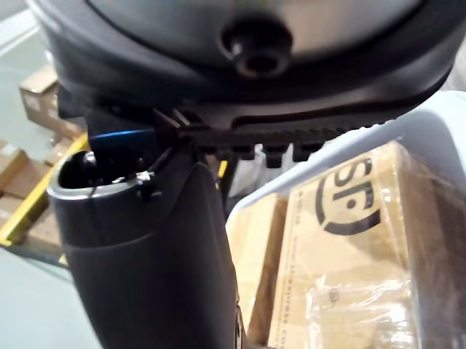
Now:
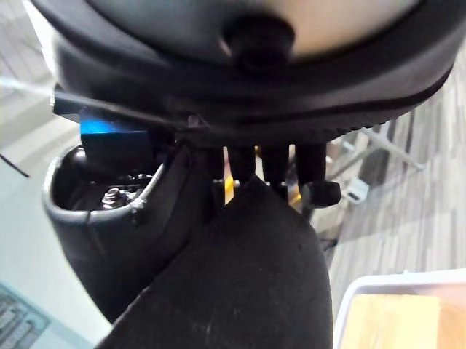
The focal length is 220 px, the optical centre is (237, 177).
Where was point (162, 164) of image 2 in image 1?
moved
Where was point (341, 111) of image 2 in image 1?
on the gripper
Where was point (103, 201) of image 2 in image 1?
moved
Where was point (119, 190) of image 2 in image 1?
moved
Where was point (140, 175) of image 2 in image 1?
moved
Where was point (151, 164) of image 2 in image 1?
moved
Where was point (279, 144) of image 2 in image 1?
on the gripper
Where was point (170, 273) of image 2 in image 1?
moved
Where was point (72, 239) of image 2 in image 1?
on the gripper
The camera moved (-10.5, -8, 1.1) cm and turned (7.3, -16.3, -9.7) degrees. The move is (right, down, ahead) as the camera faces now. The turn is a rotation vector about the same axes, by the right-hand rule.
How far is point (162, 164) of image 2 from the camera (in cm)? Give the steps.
Same point in image 1: it moved, so can't triangulate
Depth ≈ 5.5 cm
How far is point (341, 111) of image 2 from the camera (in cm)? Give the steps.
Same point in image 1: it moves with the camera, so can't triangulate
Depth ≈ 6.0 cm
